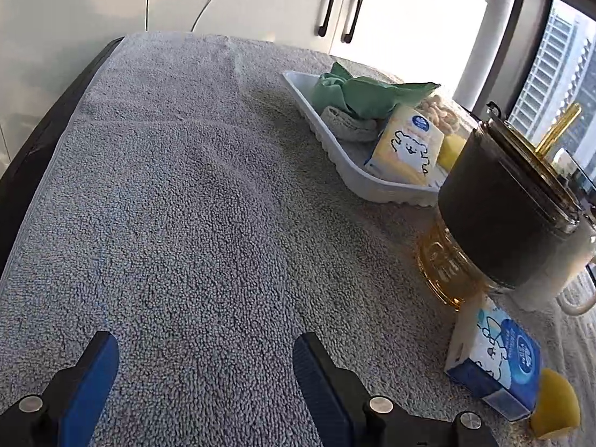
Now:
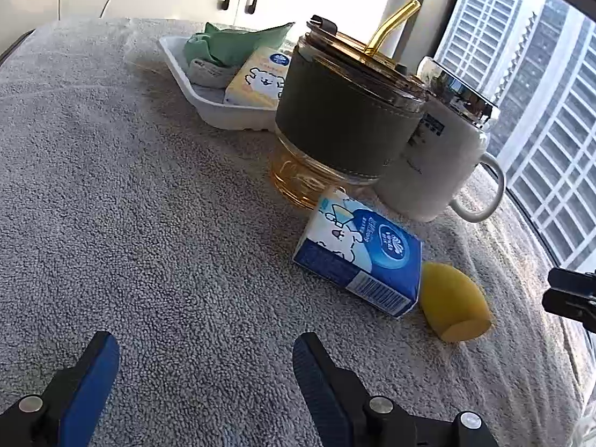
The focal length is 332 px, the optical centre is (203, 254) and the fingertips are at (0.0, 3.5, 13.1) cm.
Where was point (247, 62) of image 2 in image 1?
[390, 122]
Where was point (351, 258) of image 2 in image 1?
[498, 377]
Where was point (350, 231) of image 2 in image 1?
[499, 348]
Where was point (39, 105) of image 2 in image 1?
[156, 140]
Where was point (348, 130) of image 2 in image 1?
[516, 245]
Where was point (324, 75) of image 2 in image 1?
[505, 182]
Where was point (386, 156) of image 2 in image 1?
[535, 274]
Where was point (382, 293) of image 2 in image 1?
[509, 404]
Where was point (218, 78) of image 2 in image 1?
[352, 131]
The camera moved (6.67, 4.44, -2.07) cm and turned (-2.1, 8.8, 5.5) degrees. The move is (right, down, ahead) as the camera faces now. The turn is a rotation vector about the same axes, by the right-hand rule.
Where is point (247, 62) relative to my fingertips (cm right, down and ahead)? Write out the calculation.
In image 1: (390, 122)
Lens distortion: too large to triangulate
Depth by eye ≈ 26.2 cm
Right of the camera ≈ 4.0 cm
Down from the camera ≈ -17.3 cm
Offset = (right, down, depth) − fingertips = (4.0, -17.3, 26.2) − (0.0, 3.5, 13.1) = (4.0, -20.8, 13.1) cm
Is that point where the fingertips would close? no
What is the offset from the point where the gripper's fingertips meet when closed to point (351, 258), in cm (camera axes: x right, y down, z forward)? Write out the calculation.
In image 1: (498, 377)
Lens distortion: too large to triangulate
Depth by eye ≈ 16.1 cm
Right of the camera ≈ 7.7 cm
Down from the camera ≈ 0.2 cm
Offset = (right, down, depth) − fingertips = (7.7, 0.2, 16.1) − (0.0, 3.5, 13.1) = (7.7, -3.3, 3.0) cm
Is that point where the fingertips would close? no
